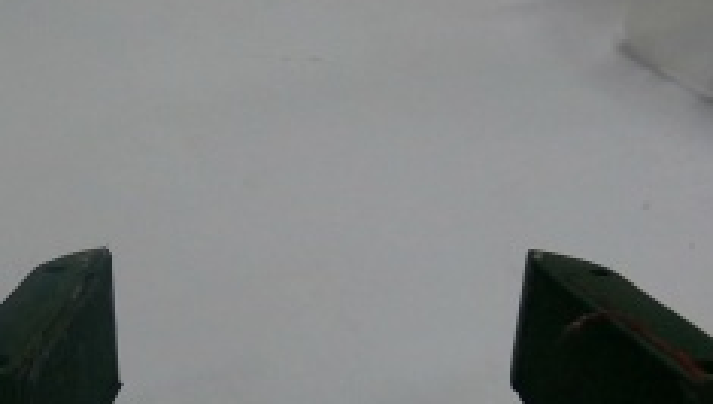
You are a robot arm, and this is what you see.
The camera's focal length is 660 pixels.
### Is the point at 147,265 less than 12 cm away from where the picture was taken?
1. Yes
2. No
2

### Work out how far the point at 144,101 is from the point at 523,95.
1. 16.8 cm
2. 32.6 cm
1

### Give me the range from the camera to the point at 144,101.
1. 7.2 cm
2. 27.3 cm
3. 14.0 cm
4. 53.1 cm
2

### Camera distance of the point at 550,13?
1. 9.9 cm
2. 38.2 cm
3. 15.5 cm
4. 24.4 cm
2

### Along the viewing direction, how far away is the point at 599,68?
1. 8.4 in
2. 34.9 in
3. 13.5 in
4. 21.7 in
3

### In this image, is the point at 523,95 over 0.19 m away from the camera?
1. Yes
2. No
1

